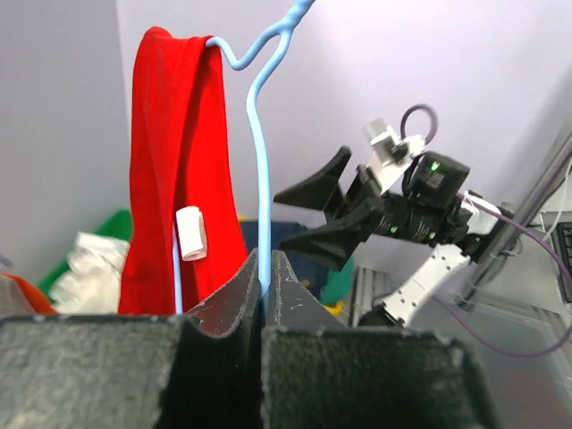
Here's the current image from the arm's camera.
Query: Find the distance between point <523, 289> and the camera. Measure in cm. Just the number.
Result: 101.0
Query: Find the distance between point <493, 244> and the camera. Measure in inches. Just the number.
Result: 26.1
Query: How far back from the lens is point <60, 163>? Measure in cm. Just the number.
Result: 76.0
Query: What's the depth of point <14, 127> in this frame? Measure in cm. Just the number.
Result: 63.7
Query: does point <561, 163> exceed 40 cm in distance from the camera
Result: Yes.
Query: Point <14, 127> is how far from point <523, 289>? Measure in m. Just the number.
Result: 1.307
